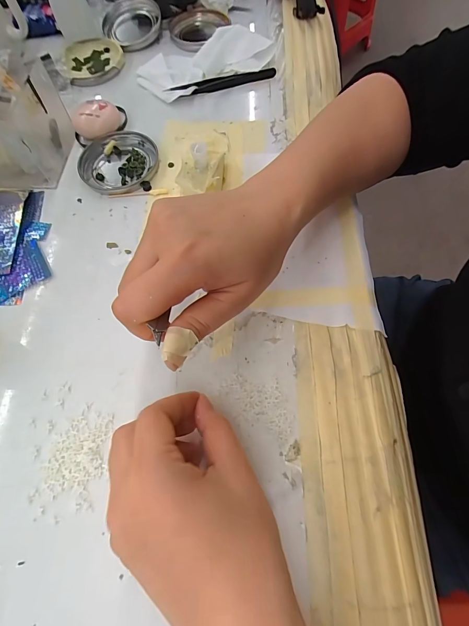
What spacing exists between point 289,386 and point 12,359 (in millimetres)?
215

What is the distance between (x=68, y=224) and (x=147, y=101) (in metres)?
0.18

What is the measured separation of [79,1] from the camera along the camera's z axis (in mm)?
382

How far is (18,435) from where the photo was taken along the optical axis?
0.22 meters

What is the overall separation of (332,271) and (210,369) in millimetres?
131

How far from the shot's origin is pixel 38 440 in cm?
21.9

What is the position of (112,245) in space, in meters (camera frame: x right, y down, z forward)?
(-0.111, -0.061, 0.282)

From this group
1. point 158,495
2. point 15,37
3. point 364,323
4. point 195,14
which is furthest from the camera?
point 195,14

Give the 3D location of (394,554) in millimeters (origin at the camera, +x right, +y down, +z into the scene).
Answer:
(93, 140, 180)

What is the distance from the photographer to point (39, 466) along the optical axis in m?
0.21

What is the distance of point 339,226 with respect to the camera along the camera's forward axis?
0.27 metres

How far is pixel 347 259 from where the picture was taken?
26.8cm

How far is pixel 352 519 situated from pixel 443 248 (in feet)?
4.22

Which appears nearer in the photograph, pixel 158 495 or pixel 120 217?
pixel 158 495

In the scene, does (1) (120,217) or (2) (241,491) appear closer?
(2) (241,491)

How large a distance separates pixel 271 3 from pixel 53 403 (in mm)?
567

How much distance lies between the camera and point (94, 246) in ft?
0.93

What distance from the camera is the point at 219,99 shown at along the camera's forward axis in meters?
0.36

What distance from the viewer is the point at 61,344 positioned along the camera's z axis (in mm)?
247

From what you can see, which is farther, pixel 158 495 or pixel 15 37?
pixel 15 37

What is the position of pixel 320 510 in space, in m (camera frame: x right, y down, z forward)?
(0.054, 0.123, 0.193)

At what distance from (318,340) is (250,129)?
243mm

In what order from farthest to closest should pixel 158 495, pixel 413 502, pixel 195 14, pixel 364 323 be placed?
pixel 195 14, pixel 364 323, pixel 413 502, pixel 158 495
